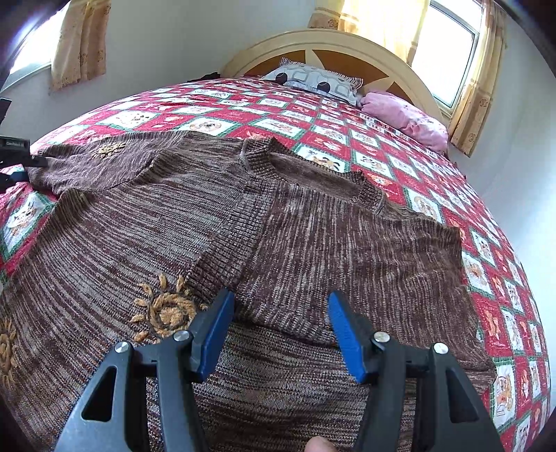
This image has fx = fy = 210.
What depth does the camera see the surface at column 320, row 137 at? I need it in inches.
14.4 inches.
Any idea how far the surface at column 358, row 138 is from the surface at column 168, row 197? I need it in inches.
18.6 inches.
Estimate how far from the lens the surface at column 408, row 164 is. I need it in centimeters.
43.6 centimeters.
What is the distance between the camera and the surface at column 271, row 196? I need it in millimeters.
187 millimeters.
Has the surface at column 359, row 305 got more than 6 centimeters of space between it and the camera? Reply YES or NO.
YES.
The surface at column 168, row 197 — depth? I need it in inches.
6.3 inches.
